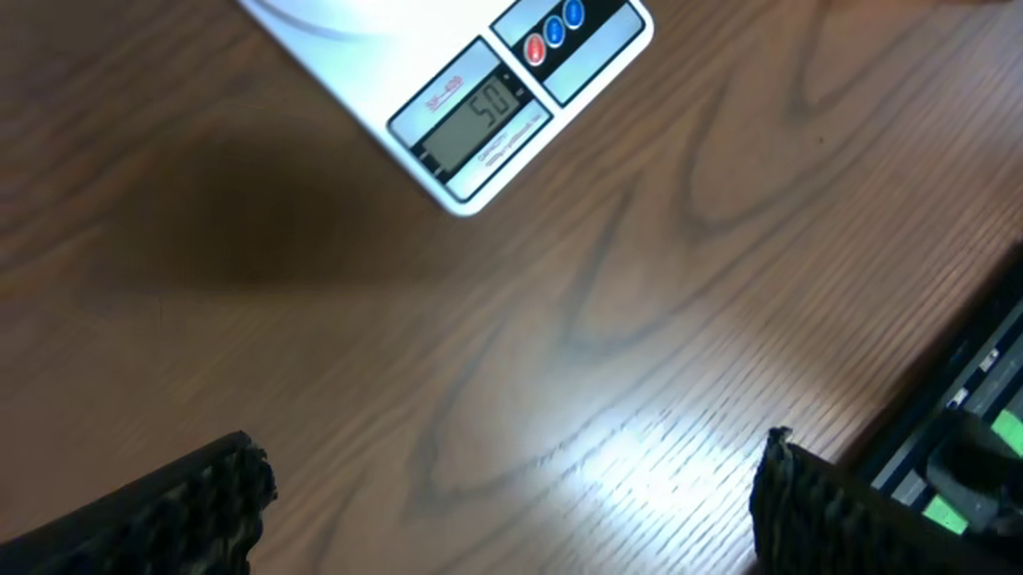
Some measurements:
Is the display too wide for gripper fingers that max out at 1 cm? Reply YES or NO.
YES

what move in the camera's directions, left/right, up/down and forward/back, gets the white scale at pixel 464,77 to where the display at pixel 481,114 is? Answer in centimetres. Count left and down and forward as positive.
[-0.9, +1.8, +0.3]

